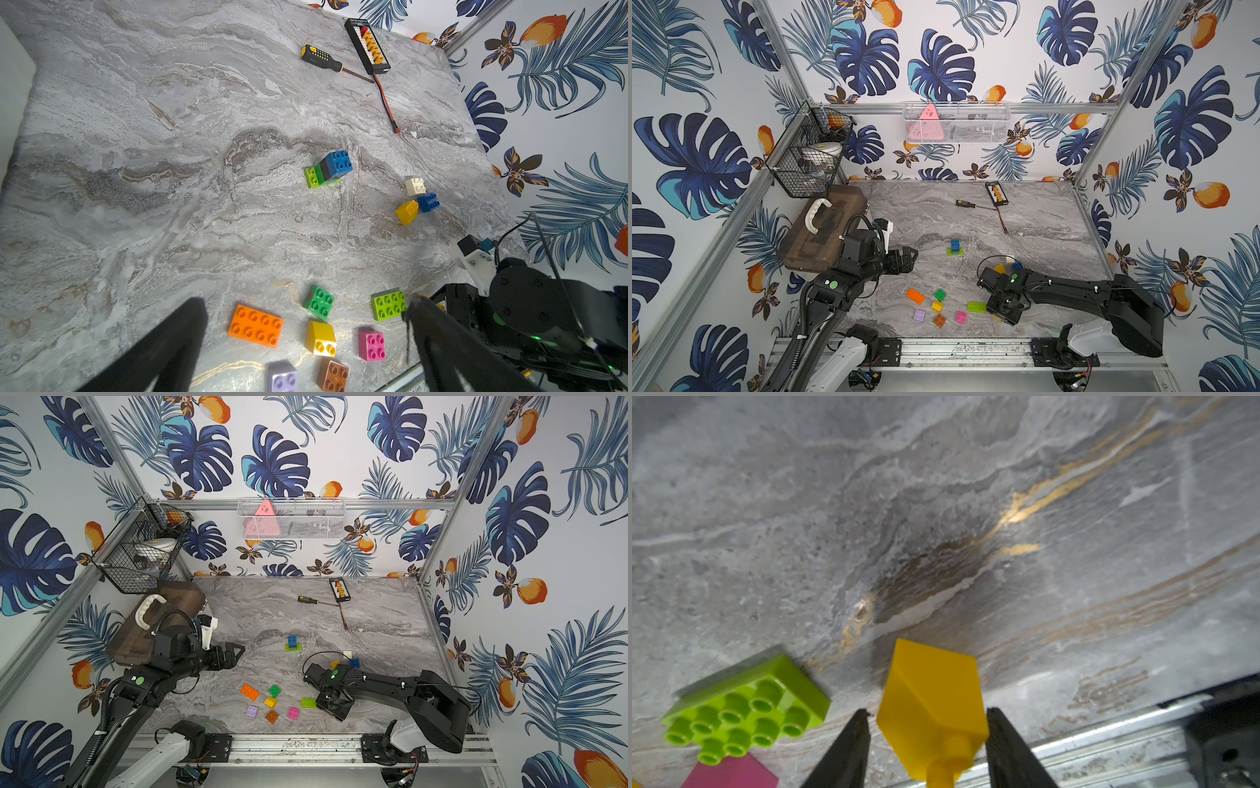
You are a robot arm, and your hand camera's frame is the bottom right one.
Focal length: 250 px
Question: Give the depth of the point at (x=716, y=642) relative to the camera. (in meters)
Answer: 0.091 meters or so.

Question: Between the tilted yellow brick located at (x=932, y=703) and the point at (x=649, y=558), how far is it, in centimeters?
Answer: They're about 10.1 centimeters apart.

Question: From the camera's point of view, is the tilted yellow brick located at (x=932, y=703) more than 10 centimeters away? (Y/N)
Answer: N

